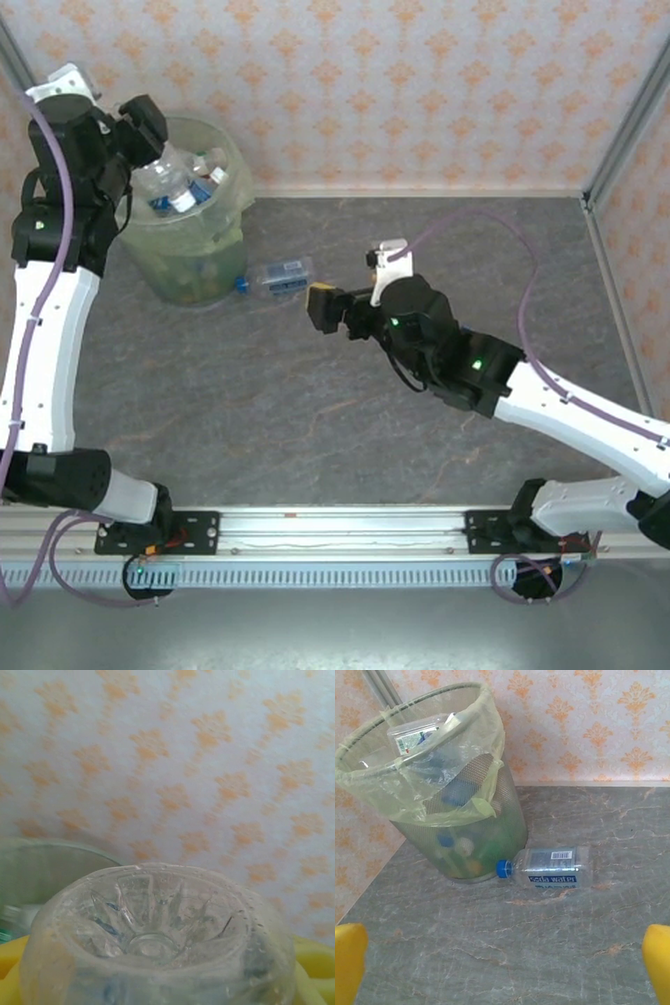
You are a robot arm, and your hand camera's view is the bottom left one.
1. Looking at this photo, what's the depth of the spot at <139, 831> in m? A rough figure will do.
0.50
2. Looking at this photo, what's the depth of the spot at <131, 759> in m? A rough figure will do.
0.42
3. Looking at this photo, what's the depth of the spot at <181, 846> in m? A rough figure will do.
0.51
